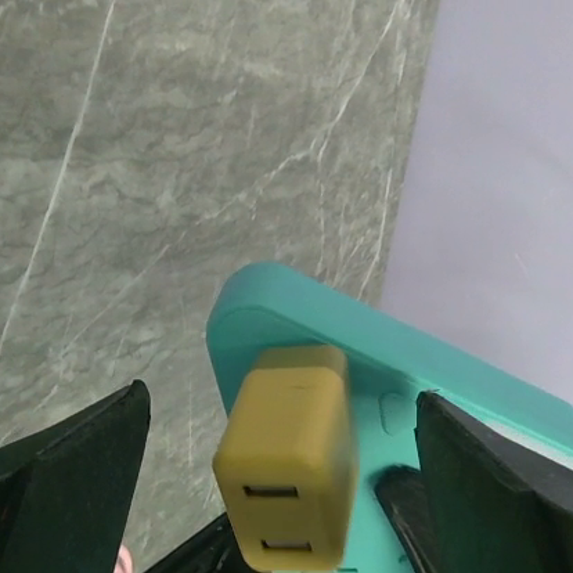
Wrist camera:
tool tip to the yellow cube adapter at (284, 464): 1.4 inches
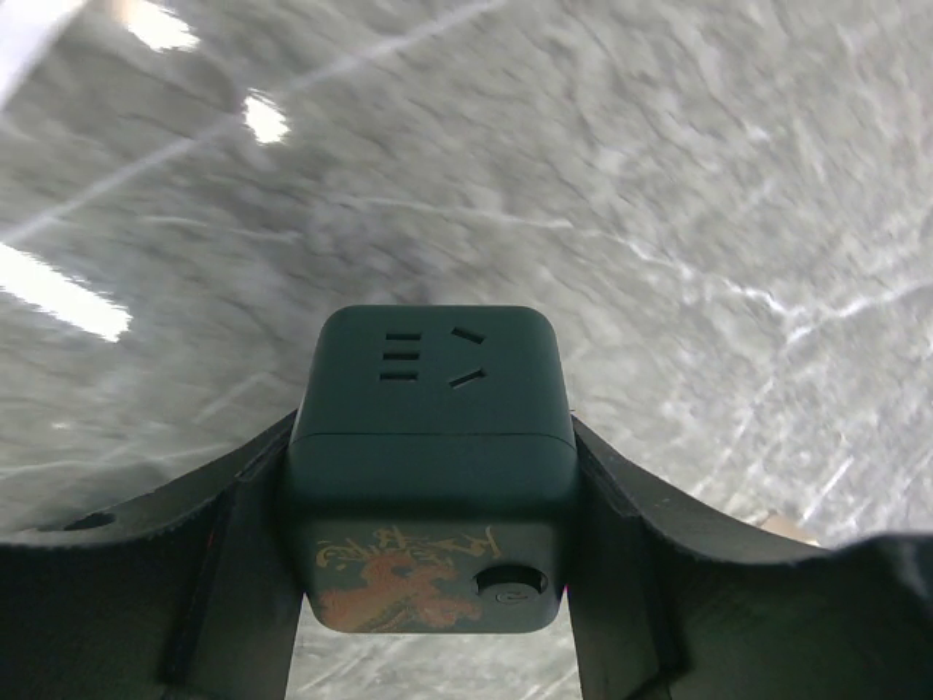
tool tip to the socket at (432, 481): 1.9 inches
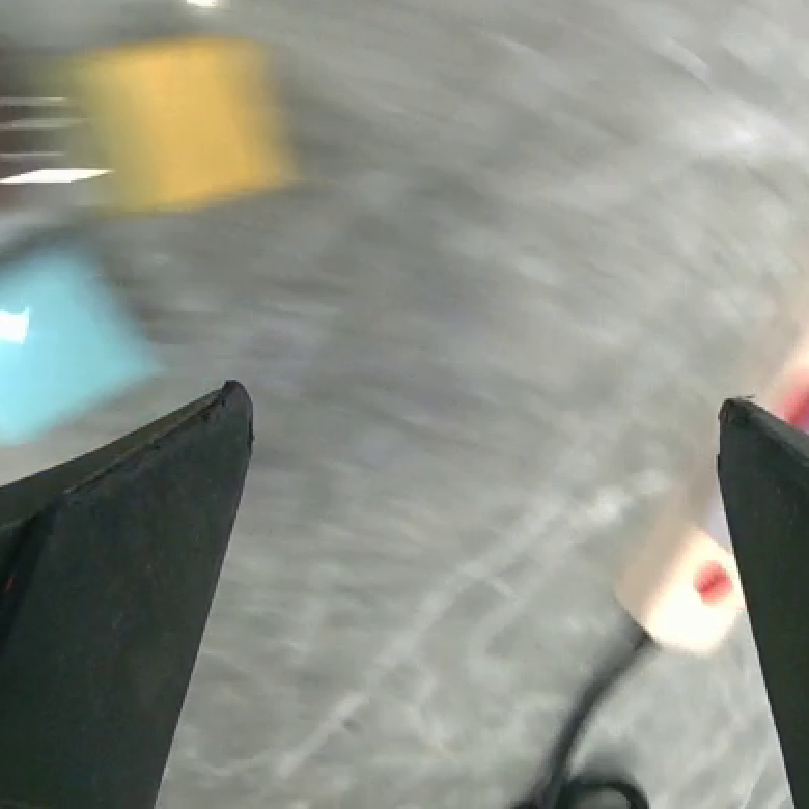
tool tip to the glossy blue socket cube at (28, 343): 5.2 inches
